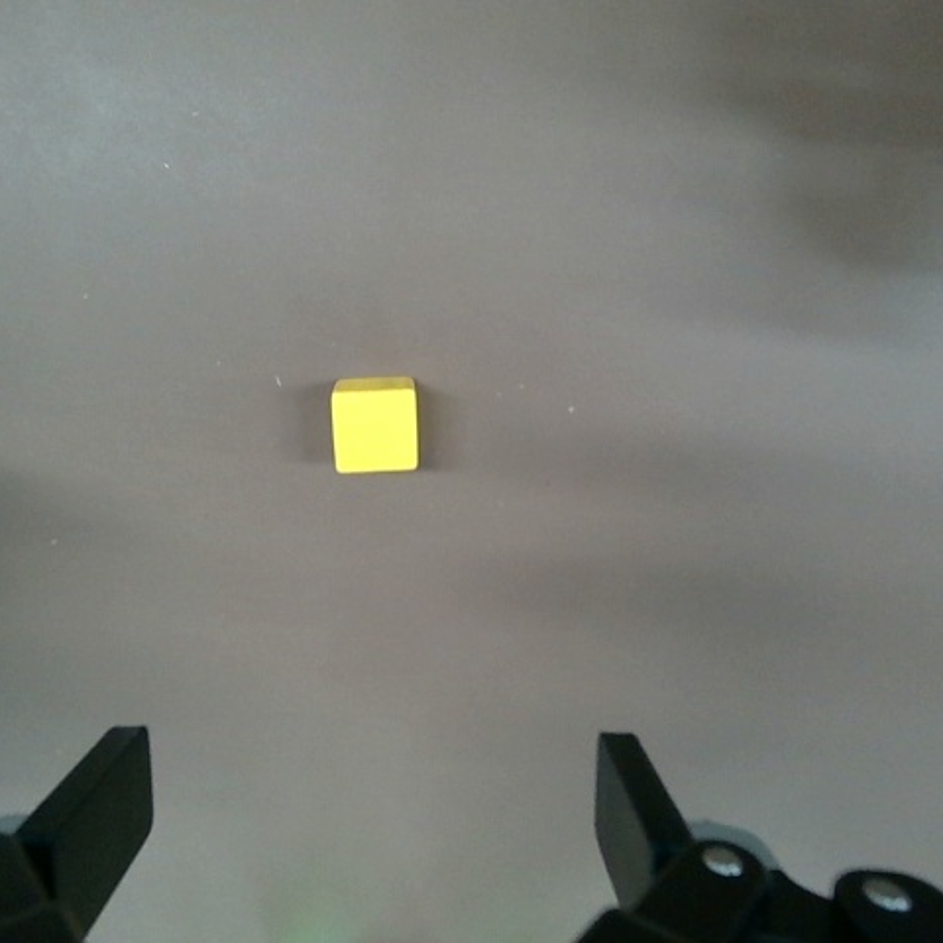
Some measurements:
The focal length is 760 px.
**how much further forward from the gripper tips to the yellow block
Measure in centimetres. Roughly is fine. Digits only.**
29

**Estimate how far the yellow block sits to the left or right of the gripper tips. Measure in centimetres. Roughly is fine. Digits only. Positive means left.**
2

**vertical distance from gripper axis to the yellow block (gripper frame) in centimetres? Roughly is fine. Digits only. Positive means down.**
-7

